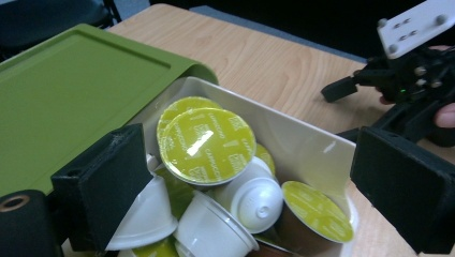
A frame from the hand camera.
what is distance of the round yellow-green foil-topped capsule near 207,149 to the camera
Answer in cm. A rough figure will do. 12 cm
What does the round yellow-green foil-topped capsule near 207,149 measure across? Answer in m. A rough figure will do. 0.05 m
